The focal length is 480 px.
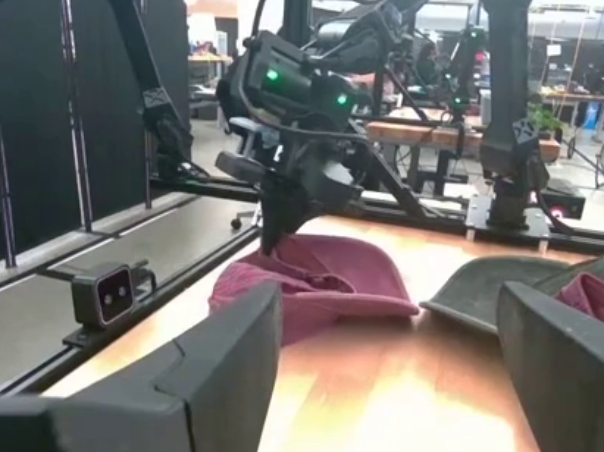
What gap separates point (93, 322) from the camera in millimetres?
438

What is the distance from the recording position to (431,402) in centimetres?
37.1

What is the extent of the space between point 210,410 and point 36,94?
2672 millimetres

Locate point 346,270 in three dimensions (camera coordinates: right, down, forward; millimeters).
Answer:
(53, 53, 556)

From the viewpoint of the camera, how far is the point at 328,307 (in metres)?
0.453

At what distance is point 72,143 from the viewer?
257.6 cm

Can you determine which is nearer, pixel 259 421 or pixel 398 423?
pixel 259 421

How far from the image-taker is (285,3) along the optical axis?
0.724m

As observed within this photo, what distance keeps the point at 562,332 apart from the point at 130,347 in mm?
415

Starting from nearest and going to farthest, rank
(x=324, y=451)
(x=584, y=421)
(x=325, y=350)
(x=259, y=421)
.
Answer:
(x=584, y=421), (x=259, y=421), (x=324, y=451), (x=325, y=350)

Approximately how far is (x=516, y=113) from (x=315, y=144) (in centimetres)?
32.7

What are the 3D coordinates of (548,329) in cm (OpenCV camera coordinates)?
(4.3, 1.8, 7.9)

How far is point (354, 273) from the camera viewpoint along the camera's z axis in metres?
0.553

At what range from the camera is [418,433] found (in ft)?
1.111

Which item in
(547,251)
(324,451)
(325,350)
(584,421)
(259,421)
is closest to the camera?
(584,421)

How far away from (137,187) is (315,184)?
8.935ft

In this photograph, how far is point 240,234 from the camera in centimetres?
68.9

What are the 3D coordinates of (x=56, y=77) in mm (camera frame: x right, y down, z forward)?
(-1183, -723, 2410)

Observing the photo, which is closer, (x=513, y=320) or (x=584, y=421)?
(x=584, y=421)

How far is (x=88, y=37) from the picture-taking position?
2500mm

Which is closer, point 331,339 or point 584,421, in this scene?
point 584,421

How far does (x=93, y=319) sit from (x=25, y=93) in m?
2.273

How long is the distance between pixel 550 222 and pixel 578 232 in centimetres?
4.5
